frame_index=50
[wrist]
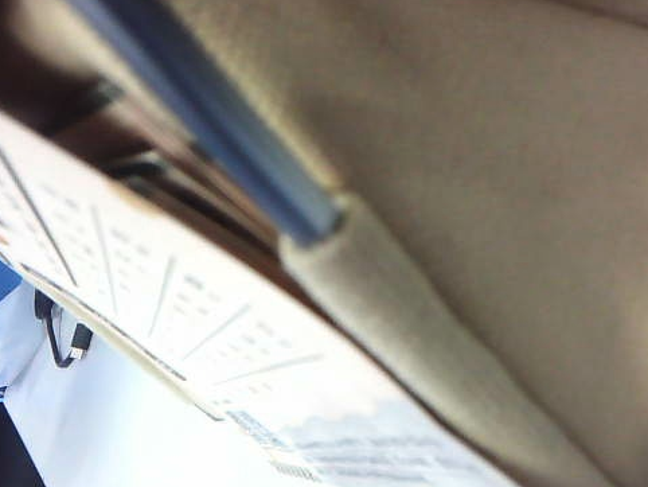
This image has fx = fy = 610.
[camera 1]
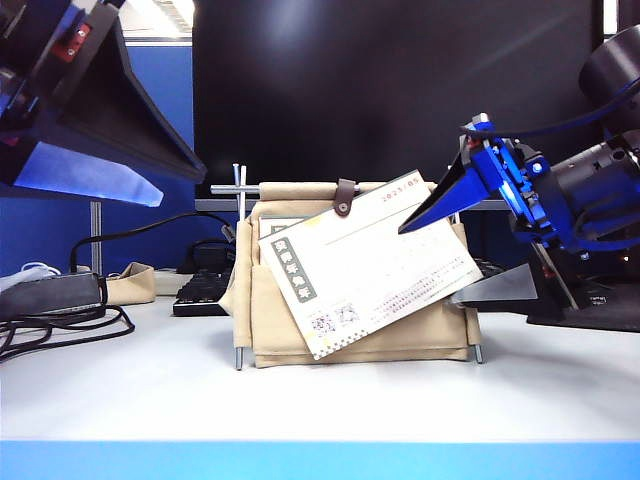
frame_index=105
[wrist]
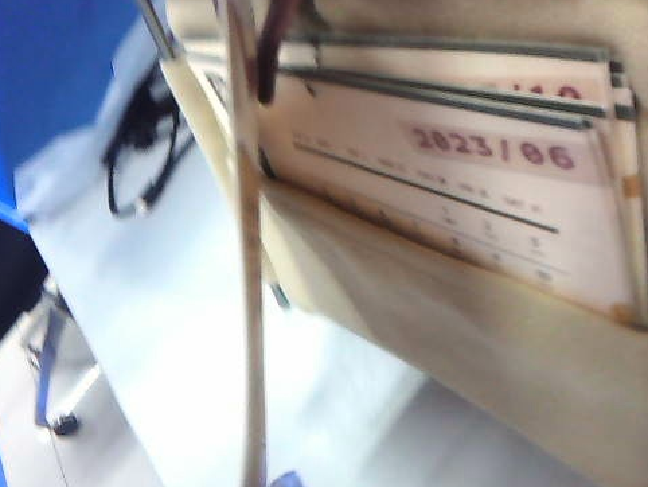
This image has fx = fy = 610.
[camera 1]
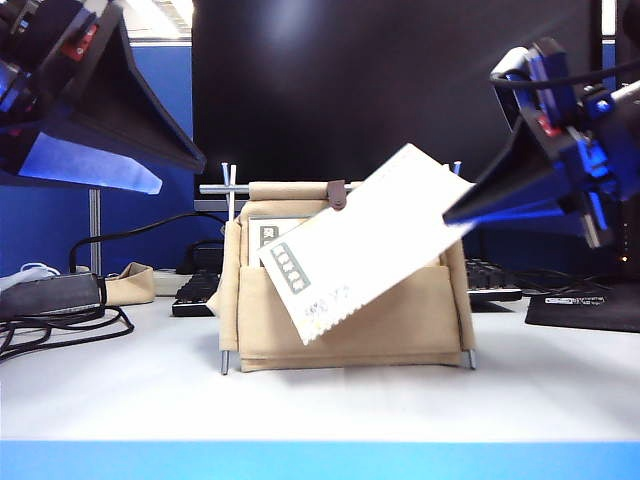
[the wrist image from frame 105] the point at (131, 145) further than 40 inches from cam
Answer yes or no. No.
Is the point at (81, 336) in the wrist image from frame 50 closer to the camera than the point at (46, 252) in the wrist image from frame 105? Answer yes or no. Yes.
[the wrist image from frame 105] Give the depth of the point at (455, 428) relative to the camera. 8.3 inches.
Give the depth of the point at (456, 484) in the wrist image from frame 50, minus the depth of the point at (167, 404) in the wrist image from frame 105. -8.8 inches.
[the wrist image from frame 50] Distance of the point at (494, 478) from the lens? 3.0 inches.
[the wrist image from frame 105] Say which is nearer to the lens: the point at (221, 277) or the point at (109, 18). The point at (221, 277).
